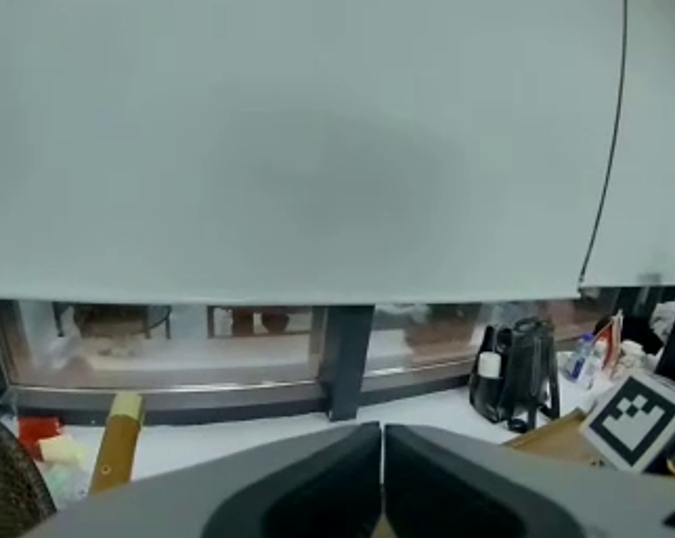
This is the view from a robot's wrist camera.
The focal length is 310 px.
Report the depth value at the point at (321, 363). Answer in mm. 878 mm
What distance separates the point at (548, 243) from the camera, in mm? 828 mm
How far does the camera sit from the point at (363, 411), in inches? 34.4 in
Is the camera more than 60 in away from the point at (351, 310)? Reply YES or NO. NO
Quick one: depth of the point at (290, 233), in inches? 23.2 in
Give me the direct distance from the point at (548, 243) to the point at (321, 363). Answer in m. 0.763 m
